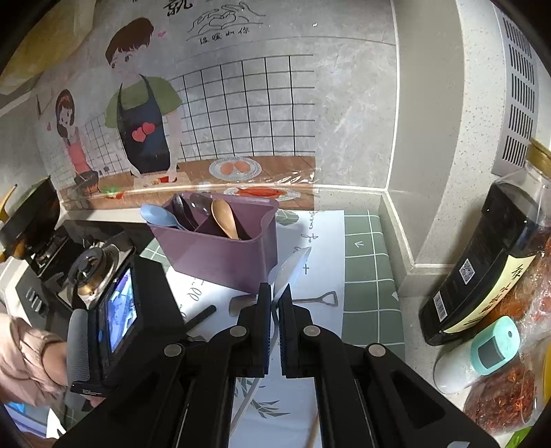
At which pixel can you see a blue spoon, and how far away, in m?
(155,214), 0.283 m

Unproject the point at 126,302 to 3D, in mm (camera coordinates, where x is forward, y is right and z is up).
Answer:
(113, -100, -46)

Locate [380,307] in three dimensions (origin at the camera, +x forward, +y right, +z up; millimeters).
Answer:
(246, 142, -98)

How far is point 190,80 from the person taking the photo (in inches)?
11.91

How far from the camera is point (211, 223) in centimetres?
29.5

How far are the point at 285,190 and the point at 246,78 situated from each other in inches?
9.18

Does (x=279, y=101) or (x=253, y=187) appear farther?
(x=253, y=187)

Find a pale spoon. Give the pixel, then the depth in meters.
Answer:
[290,267], 0.130 meters

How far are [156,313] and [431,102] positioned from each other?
332mm

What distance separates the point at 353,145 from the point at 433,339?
33.8 centimetres

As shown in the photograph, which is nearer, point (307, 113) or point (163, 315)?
point (163, 315)

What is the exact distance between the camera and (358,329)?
0.776 feet

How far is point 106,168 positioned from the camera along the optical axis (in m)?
0.48

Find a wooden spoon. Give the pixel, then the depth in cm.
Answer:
(224, 215), 29.7 cm

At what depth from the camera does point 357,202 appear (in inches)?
15.68

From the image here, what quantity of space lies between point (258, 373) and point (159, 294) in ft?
0.30

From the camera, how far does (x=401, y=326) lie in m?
0.22

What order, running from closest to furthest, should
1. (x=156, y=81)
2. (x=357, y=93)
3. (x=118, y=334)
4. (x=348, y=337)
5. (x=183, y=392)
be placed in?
(x=183, y=392) < (x=118, y=334) < (x=348, y=337) < (x=357, y=93) < (x=156, y=81)

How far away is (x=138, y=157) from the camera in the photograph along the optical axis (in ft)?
1.44

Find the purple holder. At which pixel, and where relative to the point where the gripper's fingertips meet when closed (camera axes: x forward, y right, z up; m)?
(220, 255), offset (0.134, -0.069, 0.010)

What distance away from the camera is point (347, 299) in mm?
272
